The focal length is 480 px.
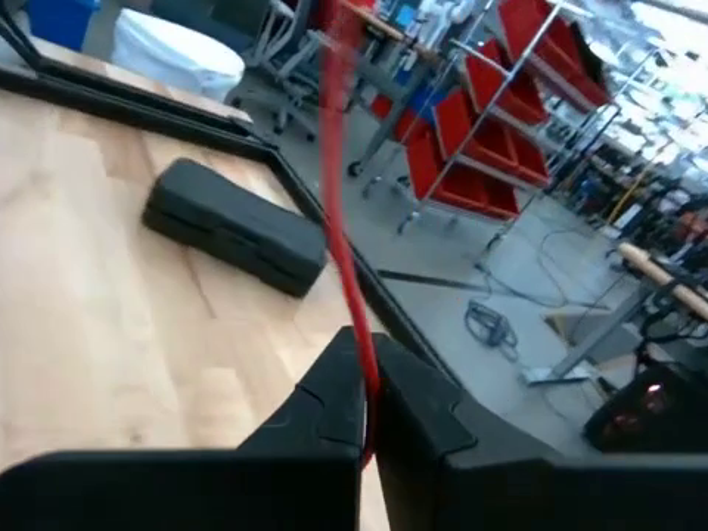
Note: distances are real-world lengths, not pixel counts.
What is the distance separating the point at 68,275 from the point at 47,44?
422 millimetres

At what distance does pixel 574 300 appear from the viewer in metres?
3.781

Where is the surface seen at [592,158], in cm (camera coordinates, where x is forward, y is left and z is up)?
(469.9, -225.9, 101.8)

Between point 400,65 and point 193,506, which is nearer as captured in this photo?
point 193,506

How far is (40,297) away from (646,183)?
5045 millimetres

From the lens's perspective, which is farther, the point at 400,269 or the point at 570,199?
the point at 570,199

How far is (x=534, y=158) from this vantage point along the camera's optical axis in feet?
11.368

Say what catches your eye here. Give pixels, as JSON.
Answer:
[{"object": "red cord", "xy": [341, 251]}]

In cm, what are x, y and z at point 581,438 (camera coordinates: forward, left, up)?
(222.5, -102.9, -78.7)

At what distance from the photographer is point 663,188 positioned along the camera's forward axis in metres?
4.329

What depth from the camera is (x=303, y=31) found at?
3.227m

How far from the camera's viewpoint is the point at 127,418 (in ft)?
0.793

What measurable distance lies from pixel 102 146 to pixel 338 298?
27.1 centimetres

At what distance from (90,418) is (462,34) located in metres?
3.300

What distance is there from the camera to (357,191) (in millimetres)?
3329

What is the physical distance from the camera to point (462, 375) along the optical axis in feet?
6.920

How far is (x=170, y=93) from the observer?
64.2cm

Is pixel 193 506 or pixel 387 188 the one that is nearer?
pixel 193 506
